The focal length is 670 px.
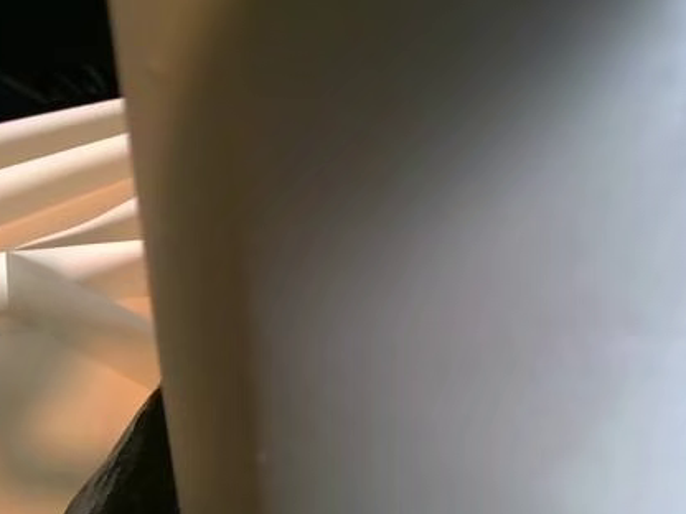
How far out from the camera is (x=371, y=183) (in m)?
0.048

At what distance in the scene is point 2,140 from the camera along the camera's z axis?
381 millimetres

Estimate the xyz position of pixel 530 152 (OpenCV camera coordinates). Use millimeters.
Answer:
(13, -7, 47)

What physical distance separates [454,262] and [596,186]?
0.037ft

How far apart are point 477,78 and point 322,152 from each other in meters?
0.012

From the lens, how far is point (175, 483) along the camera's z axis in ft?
0.198

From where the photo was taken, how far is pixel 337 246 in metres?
0.050

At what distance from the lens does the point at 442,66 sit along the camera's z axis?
0.150 feet

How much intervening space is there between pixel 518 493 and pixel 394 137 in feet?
0.095

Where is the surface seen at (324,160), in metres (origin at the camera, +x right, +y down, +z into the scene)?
(-0.001, -0.007, 0.048)

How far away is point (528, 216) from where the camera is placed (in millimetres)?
49

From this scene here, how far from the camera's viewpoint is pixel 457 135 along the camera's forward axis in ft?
0.155

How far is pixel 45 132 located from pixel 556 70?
1.377ft

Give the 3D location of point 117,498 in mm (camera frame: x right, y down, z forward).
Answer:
(-21, 22, 60)

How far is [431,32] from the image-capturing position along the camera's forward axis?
4.5 centimetres

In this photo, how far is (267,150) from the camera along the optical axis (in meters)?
0.049
